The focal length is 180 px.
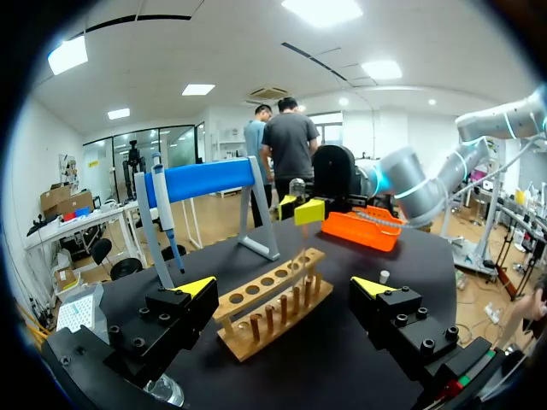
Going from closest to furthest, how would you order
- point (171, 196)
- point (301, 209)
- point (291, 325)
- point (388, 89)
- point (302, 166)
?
1. point (301, 209)
2. point (291, 325)
3. point (171, 196)
4. point (302, 166)
5. point (388, 89)

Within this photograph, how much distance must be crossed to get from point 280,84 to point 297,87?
1.355 feet

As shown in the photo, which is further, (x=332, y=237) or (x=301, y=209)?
(x=332, y=237)

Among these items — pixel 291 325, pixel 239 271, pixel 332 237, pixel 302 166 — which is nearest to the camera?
pixel 291 325

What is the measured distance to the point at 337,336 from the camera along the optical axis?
9.64 inches

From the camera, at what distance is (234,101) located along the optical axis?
4007mm

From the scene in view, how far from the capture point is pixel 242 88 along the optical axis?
3.190 metres

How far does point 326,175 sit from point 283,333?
0.276 meters

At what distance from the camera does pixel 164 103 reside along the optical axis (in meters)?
3.040

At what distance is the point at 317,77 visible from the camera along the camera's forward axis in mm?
2735

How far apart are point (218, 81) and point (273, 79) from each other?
1.087 meters

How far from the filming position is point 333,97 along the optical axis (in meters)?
3.718

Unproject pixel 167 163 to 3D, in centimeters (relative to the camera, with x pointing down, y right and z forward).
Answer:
(-158.5, -360.3, 472.6)

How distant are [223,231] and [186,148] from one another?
4.138 metres

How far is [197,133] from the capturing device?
5107 mm

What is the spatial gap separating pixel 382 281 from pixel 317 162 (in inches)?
12.06

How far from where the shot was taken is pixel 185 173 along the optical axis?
324 mm

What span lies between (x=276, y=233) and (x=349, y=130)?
545.1cm

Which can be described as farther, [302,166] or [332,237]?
[302,166]

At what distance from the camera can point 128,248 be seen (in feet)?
4.170

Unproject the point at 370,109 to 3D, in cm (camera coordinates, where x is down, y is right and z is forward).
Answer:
(-304.7, 256.1, 421.9)

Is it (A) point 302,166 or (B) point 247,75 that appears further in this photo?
(B) point 247,75

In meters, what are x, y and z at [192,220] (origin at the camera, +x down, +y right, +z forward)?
(0.124, -1.625, 3.001)
